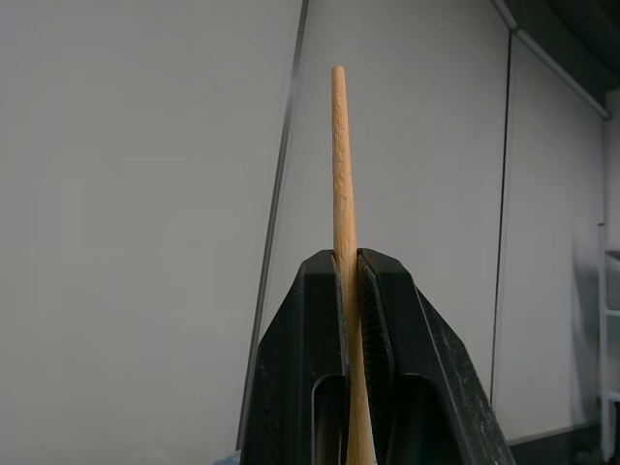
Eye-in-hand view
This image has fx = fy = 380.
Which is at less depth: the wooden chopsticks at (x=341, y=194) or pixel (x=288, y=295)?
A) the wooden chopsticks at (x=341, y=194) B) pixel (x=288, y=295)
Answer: B
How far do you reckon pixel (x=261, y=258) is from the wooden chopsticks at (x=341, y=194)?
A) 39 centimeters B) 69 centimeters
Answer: B
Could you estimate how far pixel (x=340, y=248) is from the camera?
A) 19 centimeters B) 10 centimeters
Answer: B
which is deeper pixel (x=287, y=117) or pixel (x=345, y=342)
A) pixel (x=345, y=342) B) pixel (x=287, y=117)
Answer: B
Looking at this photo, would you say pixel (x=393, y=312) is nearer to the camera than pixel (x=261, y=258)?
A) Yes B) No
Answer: A
